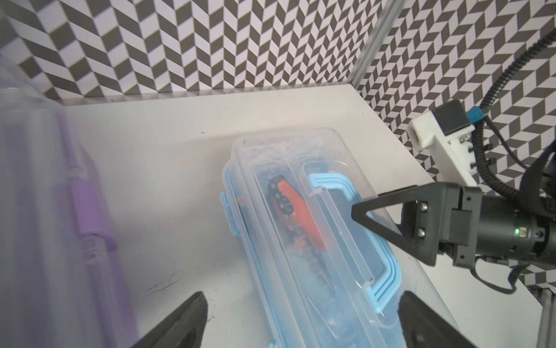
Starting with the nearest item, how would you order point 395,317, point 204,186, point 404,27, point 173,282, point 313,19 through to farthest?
point 395,317 < point 173,282 < point 204,186 < point 313,19 < point 404,27

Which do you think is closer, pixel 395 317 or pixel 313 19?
pixel 395 317

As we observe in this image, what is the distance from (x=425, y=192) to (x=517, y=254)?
0.10m

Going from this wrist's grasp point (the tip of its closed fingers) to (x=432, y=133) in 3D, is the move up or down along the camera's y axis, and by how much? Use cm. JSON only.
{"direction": "up", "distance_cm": 9.5}

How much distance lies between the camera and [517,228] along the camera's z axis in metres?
0.17

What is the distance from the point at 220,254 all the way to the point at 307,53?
0.50 metres

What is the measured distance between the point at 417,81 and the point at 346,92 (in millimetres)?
195

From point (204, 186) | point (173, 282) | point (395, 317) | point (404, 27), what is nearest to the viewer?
point (395, 317)

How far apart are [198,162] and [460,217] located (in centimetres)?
34.1

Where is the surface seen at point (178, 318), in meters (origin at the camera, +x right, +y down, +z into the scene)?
(-0.044, 0.052, 0.078)

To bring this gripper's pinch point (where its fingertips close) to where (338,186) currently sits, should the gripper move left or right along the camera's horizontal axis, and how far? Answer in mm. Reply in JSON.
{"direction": "right", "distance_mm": 56}

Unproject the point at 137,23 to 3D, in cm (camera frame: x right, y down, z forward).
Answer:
(-23.0, -22.5, 29.8)

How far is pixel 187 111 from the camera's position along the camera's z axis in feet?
1.24

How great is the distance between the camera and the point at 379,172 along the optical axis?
18.87 inches

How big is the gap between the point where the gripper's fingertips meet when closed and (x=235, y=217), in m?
0.13

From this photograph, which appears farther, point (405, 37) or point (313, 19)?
point (405, 37)

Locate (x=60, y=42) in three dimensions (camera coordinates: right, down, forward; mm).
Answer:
(-316, -179, 270)

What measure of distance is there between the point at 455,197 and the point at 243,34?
0.44 meters

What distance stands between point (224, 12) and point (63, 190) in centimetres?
35.4

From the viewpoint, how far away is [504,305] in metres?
0.38

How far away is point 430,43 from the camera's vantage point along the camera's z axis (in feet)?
1.68

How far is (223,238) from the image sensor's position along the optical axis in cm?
27.3

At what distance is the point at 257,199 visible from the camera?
19.6cm

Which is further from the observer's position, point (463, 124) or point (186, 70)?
point (186, 70)

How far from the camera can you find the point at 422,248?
0.549ft

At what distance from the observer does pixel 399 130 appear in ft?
2.09

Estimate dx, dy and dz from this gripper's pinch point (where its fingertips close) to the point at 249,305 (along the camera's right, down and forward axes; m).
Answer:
(-0.048, 0.095, 0.147)
